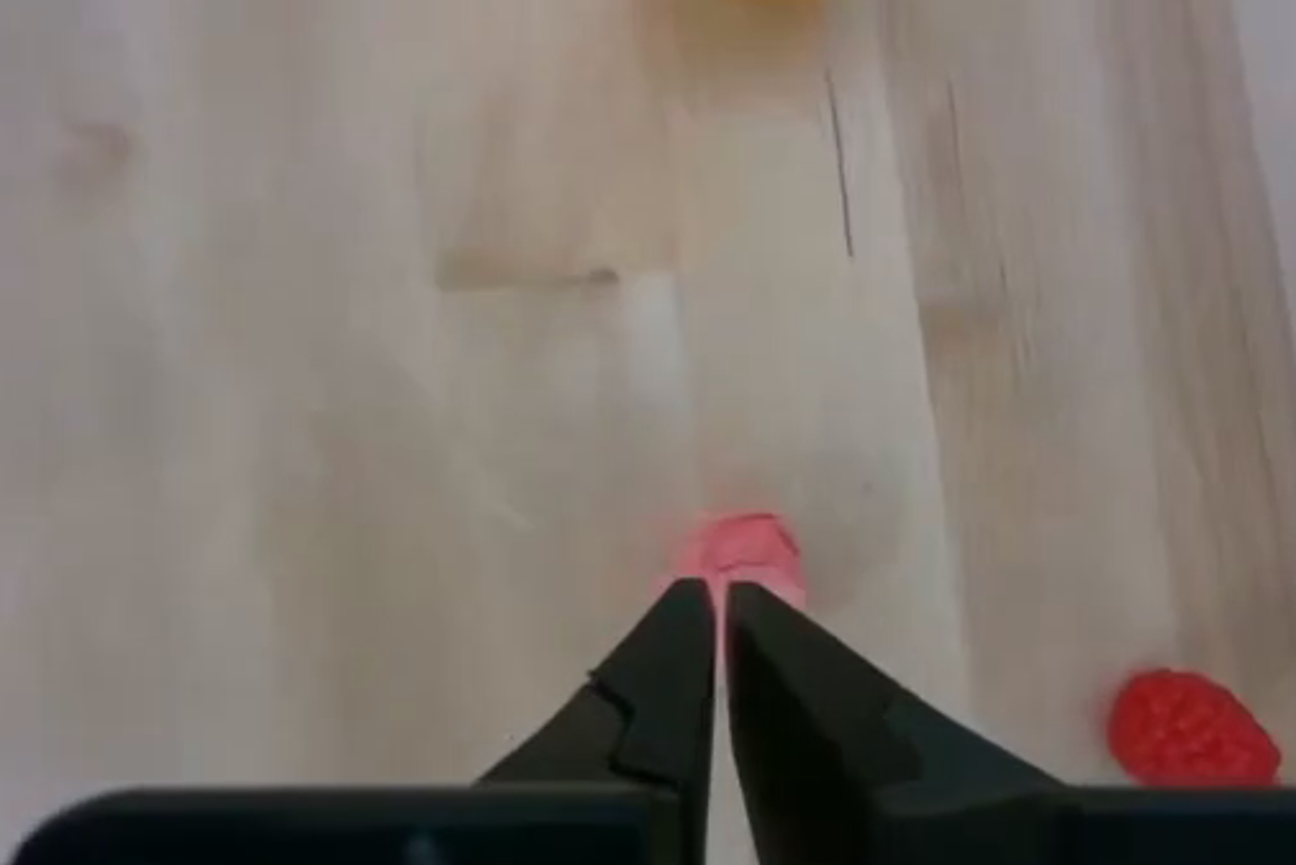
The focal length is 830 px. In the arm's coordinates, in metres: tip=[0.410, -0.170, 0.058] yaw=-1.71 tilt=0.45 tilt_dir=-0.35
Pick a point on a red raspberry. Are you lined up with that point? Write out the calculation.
Red raspberry: pixel (1194, 732)
Spot straight below the gripper: (670, 592)
Offset right in the picture: about 0.103 m
Offset up in the picture: about -0.028 m
Picture right, in the arm's axes = (cos(yaw), sin(yaw)) = (cos(-1.71), sin(-1.71)) = (-0.139, -0.990)
Picture up, in the arm's axes = (-sin(yaw), cos(yaw)) = (0.990, -0.139)
Move = offset right * picture right + offset up * picture up = 0.103 * (-0.139, -0.990) + (-0.028) * (0.990, -0.139) = (-0.042, -0.098) m
Target = tip + move = (0.410, -0.170) + (-0.042, -0.098) = (0.368, -0.268) m
Distance to move = sqrt((-0.042)^2 + (-0.098)^2) = 0.107 m
Lined up (within 0.02 m)? 0.107 >= 0.02, so no
